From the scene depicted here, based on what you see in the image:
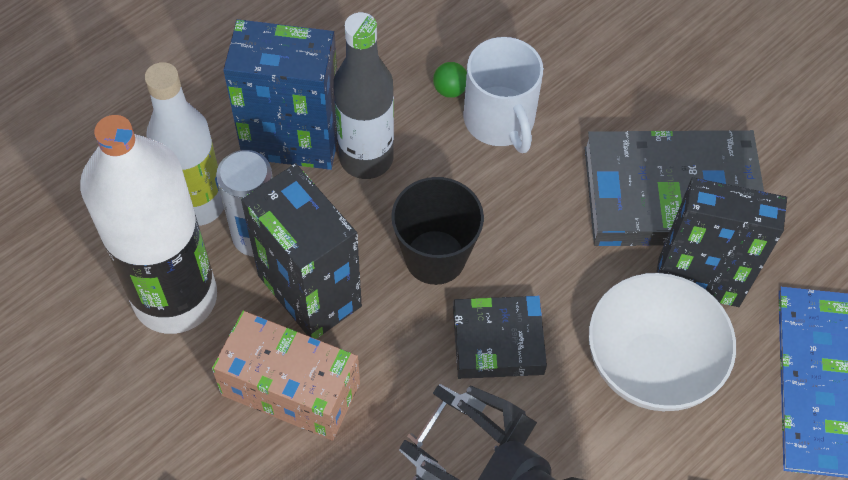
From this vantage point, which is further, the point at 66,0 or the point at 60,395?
the point at 66,0

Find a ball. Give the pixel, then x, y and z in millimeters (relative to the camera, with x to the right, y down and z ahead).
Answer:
(450, 79), at (29, -177, 1368)

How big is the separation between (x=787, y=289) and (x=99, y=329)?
2.324 feet

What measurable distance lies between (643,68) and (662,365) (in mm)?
369

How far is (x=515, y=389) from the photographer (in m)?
1.24

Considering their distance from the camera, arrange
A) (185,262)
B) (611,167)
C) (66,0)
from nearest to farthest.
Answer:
1. (185,262)
2. (611,167)
3. (66,0)

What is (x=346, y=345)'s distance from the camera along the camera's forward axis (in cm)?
125.6

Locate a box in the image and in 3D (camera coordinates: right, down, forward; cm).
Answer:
[723,238], at (28.3, -0.1, 117.1)

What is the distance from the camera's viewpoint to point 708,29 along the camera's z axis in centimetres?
145.2

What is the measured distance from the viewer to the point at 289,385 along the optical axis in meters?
1.16

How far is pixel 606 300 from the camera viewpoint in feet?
4.05

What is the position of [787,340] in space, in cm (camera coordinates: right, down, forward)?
(36.9, 10.2, 125.7)

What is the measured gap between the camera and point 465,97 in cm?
135.1

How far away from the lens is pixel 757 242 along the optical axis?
45.81 inches

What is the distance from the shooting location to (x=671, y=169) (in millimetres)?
1324

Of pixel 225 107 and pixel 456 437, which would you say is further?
pixel 225 107

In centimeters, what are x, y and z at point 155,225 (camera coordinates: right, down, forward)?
(-23.2, -1.3, 106.8)

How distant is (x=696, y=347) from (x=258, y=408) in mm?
443

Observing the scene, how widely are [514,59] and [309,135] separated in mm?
243
